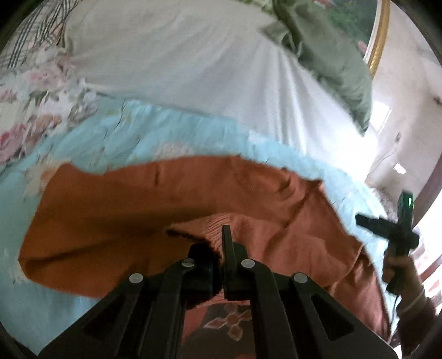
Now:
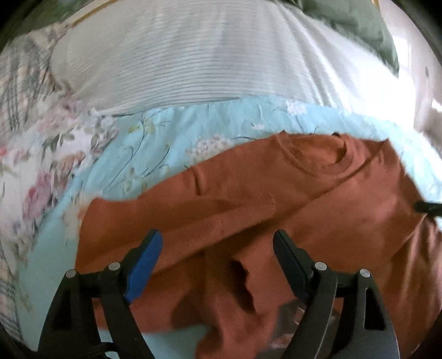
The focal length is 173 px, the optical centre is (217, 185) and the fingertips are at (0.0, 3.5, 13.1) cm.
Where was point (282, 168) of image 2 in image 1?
[230, 184]
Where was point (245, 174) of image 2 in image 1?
[198, 181]
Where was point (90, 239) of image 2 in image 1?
[50, 201]
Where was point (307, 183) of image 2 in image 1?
[248, 201]
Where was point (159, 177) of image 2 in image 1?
[125, 162]
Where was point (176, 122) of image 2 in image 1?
[151, 119]
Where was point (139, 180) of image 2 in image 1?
[106, 159]
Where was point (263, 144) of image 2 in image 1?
[219, 160]
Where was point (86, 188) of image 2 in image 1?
[55, 152]
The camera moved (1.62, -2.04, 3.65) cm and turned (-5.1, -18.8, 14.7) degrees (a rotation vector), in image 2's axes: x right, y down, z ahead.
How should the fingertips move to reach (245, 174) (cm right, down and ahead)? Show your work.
Same point in image 1: (198, 181)
Lens distortion: small
Without the rotation = (198, 181) rotated by (5.1, 18.8, -14.7) degrees = (252, 163)
Shift in y = 163 - 174 = -11 px
Pixels from centre = 163 - 185 = -22 px
Depth = (focal length * move down - pixels from centre * move ahead) / shift = (173 * (-2.04) - (-22) * 3.65) / (-11) = (-352.92 - (-80.3)) / (-11) = -272.62 / (-11) = 24.8 cm
Right of the camera = (x - centre x) * depth / focal length = (245 - 217) * 24.8 / 173 = 4.0 cm
Down from the camera = (y - centre y) * depth / focal length = (174 - 185) * 24.8 / 173 = -1.6 cm
Offset = (right, down, depth) - fingertips = (4.0, -1.6, 24.8) - (0.0, 3.5, 13.1) = (4.0, -5.1, 11.7) cm
Would closing now pinch that exact spot? no
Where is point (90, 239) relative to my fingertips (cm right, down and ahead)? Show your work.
Same point in image 1: (50, 201)
Lens distortion: too large to triangulate
Estimated depth: about 16.5 cm
Right of the camera: about -16.1 cm
Down from the camera: about 6.8 cm
Offset = (right, down, depth) - fingertips = (-16.1, 6.8, 16.5) - (0.0, 3.5, 13.1) = (-16.1, 3.3, 3.4) cm
Would closing now pinch that exact spot? no
